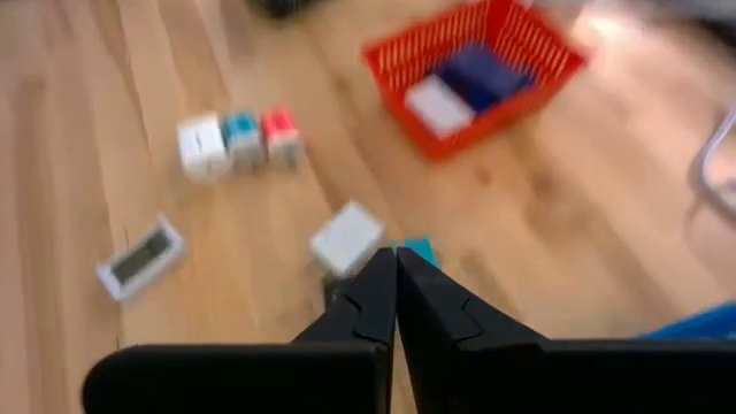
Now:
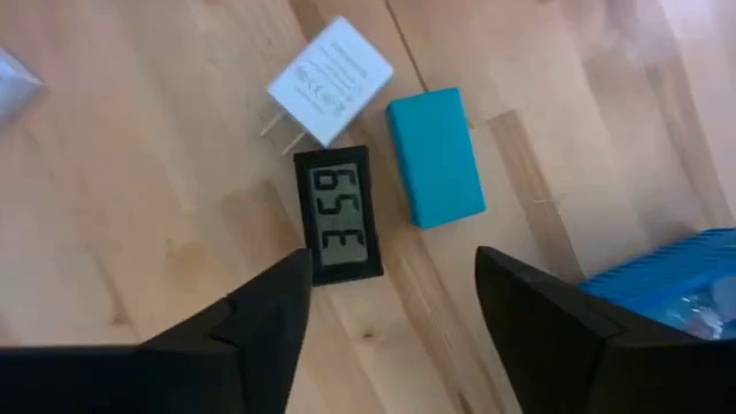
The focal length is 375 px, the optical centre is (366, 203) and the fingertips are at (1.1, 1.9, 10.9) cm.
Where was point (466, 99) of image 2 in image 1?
[436, 242]
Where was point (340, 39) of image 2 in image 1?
[349, 216]
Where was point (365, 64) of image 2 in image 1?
[363, 228]
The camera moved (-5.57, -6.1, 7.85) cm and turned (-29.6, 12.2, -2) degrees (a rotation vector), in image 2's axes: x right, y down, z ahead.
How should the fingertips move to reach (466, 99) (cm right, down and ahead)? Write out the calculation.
Same point in image 1: (436, 242)
Lens distortion: small
Without the rotation = (436, 242) rotated by (29.6, -12.2, 2) degrees = (358, 40)
Parallax in x = 358 - 466 = -108 px
Pixels from centre = 358 - 366 = -8 px
Depth = (focal length · move right - pixels from centre · move ahead) / parallax = (375 · (-5.57) - (-8) · 7.85) / (-108) = (-2088.75 - (-62.8)) / (-108) = -2025.95 / (-108) = 18.8 cm
Right of the camera = (x - centre x) · depth / focal length = (466 - 366) · 18.8 / 375 = 5.0 cm
Down from the camera = (y - centre y) · depth / focal length = (99 - 203) · 18.8 / 375 = -5.2 cm
Offset = (right, down, depth) - fingertips = (5.0, -5.2, 18.8) - (1.1, 1.9, 10.9) = (3.9, -7.1, 7.9) cm
Between the fingers? no
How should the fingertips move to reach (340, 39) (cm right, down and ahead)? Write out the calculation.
Same point in image 1: (349, 216)
Lens distortion: small
Without the rotation = (349, 216) rotated by (29.6, -12.2, 2) degrees = (261, 0)
Parallax in x = 261 - 340 = -79 px
Pixels from centre = 261 - 366 = -105 px
Depth = (focal length · move right - pixels from centre · move ahead) / parallax = (375 · (-5.57) - (-105) · 7.85) / (-79) = (-2088.75 - (-824.25)) / (-79) = -1264.5 / (-79) = 16.0 cm
Right of the camera = (x - centre x) · depth / focal length = (340 - 366) · 16.0 / 375 = -1.1 cm
Down from the camera = (y - centre y) · depth / focal length = (39 - 203) · 16.0 / 375 = -7.0 cm
Offset = (right, down, depth) - fingertips = (-1.1, -7.0, 16.0) - (1.1, 1.9, 10.9) = (-2.2, -8.9, 5.1) cm
Between the fingers? no
